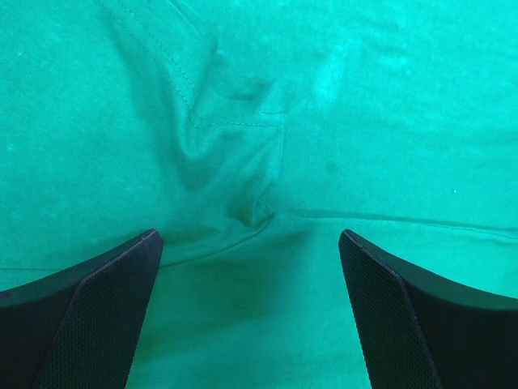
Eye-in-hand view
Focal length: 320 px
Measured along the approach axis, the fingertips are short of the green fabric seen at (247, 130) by 2.1 inches.
